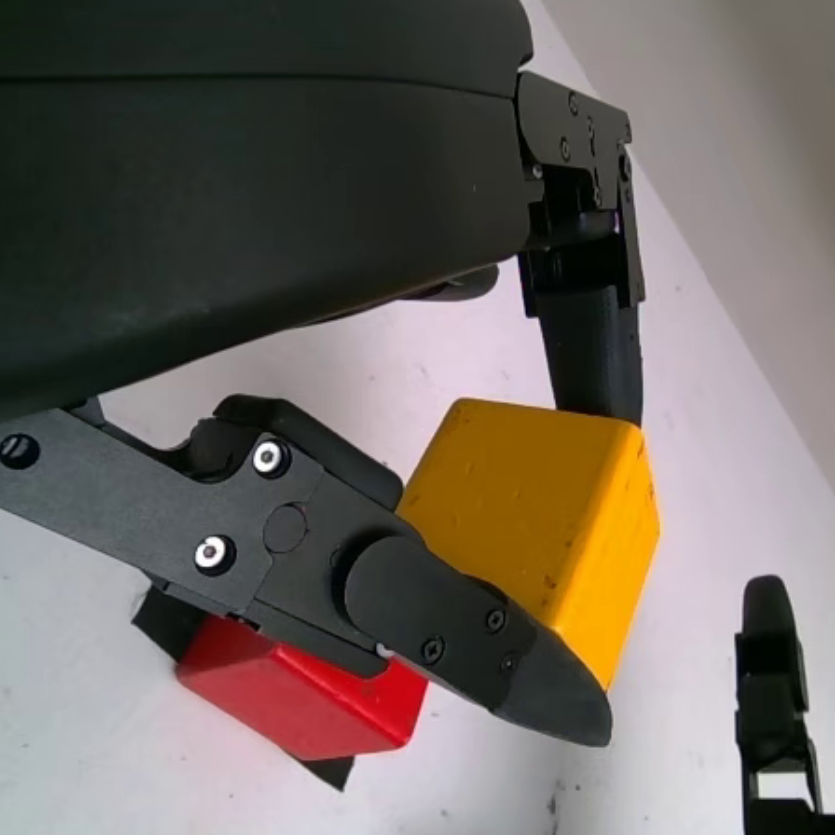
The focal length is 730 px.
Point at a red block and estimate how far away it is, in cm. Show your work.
Location: (299, 692)
Edges: (175, 672), (414, 732)
Span in the image = √((414 − 175)² + (732 − 672)²) = 246 px
Real span ≈ 6.4 cm
Distance = focal length × real span ÷ span in the image = 730 × 6.4 ÷ 246 = 19.0 cm
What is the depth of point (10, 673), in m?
0.16
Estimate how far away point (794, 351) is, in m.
0.59
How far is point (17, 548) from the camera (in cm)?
17.1
